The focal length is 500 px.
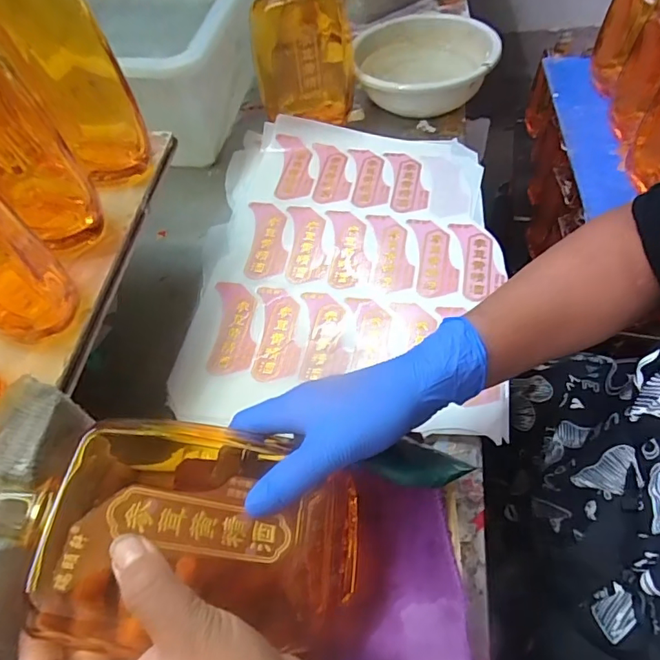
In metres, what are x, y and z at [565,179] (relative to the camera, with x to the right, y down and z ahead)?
(0.361, -0.230, 0.721)

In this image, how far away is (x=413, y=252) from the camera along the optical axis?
0.51 m

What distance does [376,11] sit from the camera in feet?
2.59

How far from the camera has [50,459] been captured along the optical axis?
0.27 m

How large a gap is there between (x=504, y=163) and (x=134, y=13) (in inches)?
50.23

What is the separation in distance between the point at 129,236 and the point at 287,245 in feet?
0.59

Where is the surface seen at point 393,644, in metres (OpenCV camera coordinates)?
(0.037, 0.176, 0.280)

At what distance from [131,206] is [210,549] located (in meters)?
0.28

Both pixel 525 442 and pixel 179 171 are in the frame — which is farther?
pixel 179 171

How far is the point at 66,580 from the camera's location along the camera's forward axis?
23.5 cm

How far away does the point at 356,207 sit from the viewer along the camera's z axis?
1.825 feet

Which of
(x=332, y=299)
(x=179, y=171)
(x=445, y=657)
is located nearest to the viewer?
(x=445, y=657)

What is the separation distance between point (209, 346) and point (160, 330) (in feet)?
0.21

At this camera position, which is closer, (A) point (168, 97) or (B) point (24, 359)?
(B) point (24, 359)

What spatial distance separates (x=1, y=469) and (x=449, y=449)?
290 mm

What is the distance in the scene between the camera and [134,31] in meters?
0.79

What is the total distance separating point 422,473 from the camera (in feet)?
0.98

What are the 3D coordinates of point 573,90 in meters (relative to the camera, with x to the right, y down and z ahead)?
(0.403, -0.396, 0.773)

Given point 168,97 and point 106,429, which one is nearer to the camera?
point 106,429

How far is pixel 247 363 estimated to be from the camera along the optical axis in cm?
47.5

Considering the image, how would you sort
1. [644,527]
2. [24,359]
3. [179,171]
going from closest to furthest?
[644,527] → [24,359] → [179,171]

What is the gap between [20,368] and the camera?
1.120 ft

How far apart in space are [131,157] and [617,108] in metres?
0.69
